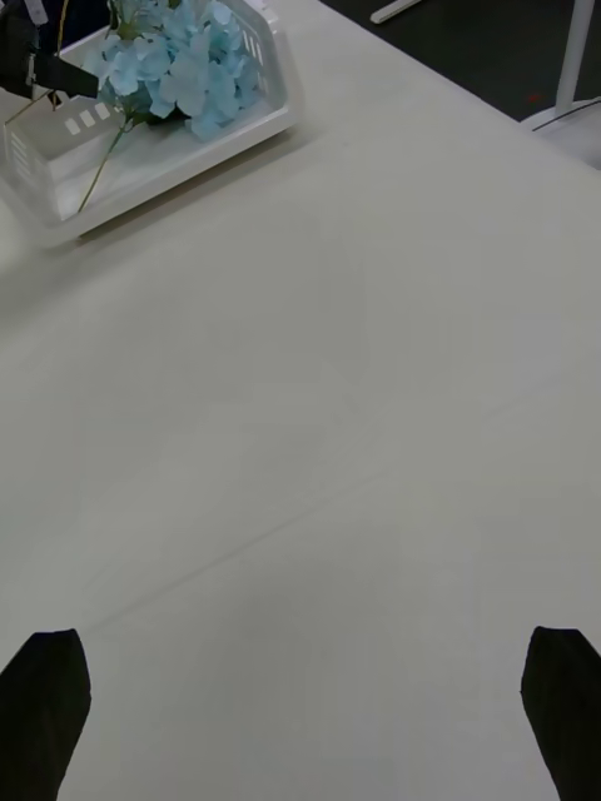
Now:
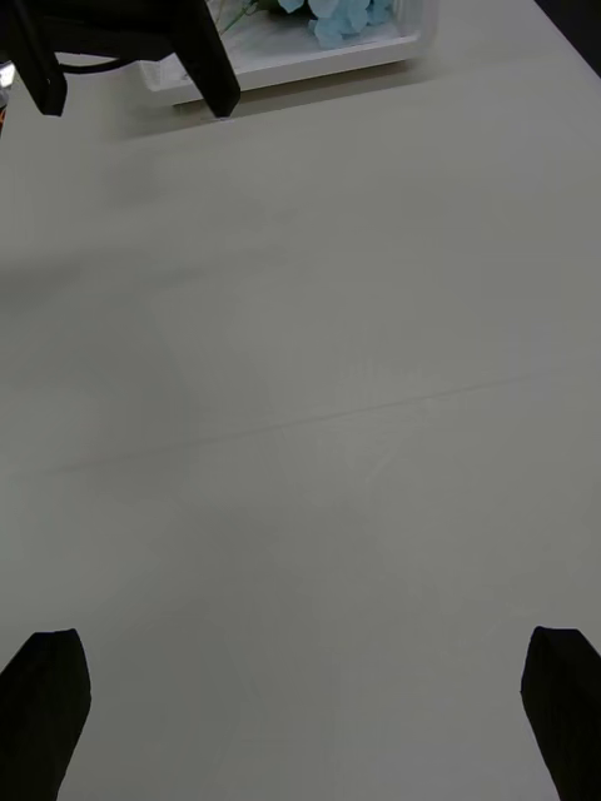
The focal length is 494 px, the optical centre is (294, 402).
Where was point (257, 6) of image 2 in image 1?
[133, 122]
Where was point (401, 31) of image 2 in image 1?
[272, 106]
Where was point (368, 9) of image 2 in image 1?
[236, 95]
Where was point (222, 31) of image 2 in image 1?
[106, 156]
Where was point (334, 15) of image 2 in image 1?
[206, 109]
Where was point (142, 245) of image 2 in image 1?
[74, 386]
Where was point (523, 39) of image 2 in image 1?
[388, 79]
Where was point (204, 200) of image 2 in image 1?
[125, 322]
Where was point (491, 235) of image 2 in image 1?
[413, 275]
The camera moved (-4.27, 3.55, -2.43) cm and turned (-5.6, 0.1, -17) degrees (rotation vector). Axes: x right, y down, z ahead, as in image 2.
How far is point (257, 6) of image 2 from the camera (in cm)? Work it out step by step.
Match in image 1: (133, 122)
Lens distortion: too large to triangulate
Estimated depth ≈ 69.2 cm
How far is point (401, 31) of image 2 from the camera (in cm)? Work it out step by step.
Match in image 1: (272, 106)
Lens distortion: small
Corrected for the turn = (272, 106) rotated by (5.6, -0.1, 17) degrees = (370, 44)
Shift in x = 370 − 401 = -31 px
Pixels from centre = 370 − 294 = 76 px
Depth = (focal length × move right − pixels from centre × move ahead) / shift = (494 × (-4.27) − 76 × (-2.43)) / (-31) = (-2109.38 − (-184.68)) / (-31) = -1924.7 / (-31) = 62.1 cm
